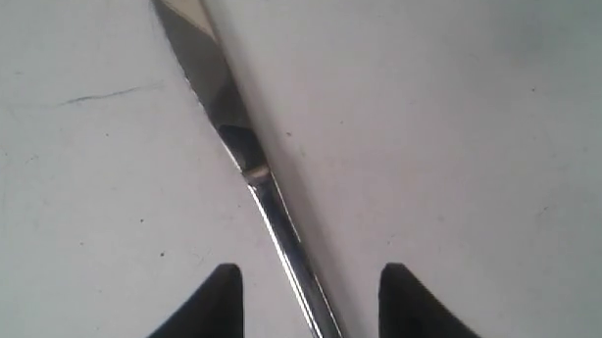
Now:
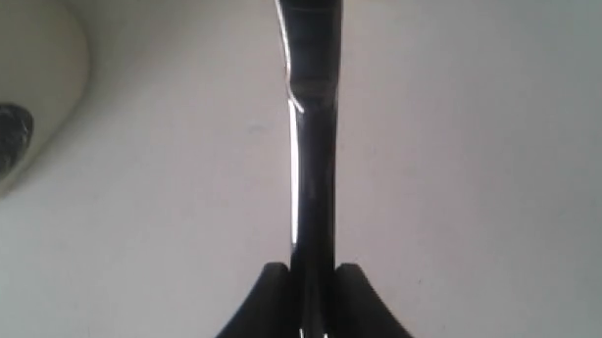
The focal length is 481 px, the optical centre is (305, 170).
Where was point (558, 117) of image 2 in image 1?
[543, 89]
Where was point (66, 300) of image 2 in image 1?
out of view
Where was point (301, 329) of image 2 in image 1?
moved
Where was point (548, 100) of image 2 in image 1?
[532, 65]
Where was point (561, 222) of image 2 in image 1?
[542, 237]
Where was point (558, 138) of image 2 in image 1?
[542, 120]
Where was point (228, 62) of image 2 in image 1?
out of view
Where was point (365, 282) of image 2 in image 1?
on the gripper
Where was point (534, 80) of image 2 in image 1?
[514, 35]
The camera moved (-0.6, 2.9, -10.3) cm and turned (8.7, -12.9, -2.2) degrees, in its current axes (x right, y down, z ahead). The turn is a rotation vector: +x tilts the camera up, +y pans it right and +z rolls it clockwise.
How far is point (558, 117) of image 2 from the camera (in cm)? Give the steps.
In image 1: (543, 89)
Lens distortion: small
Without the rotation = (543, 89) rotated by (-8.7, 12.9, 2.2) degrees = (695, 169)
Parallax in x = 695 − 558 = 137 px
Pixels from centre = 695 − 305 = 390 px
Depth = (focal length × move right − pixels from centre × move ahead) / parallax = (481 × (-0.6) − 390 × (-10.3)) / 137 = (-288.6 − (-4017)) / 137 = 3728.4 / 137 = 27.2 cm
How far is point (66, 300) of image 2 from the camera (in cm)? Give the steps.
In image 1: out of view, so can't triangulate
Depth by eye ≈ 29.6 cm
